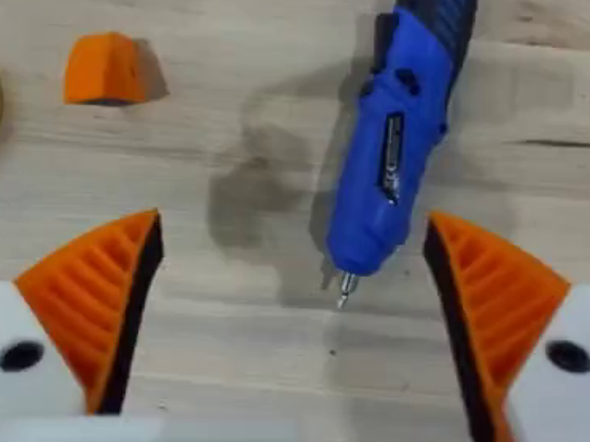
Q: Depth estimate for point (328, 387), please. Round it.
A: around 15 inches
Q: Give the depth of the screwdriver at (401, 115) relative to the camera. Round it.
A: around 13 inches
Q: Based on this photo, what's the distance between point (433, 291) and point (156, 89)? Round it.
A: around 9 inches
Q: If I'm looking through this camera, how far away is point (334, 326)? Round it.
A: around 15 inches
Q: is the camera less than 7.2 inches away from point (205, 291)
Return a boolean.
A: false
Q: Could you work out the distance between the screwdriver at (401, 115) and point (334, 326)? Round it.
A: around 6 inches
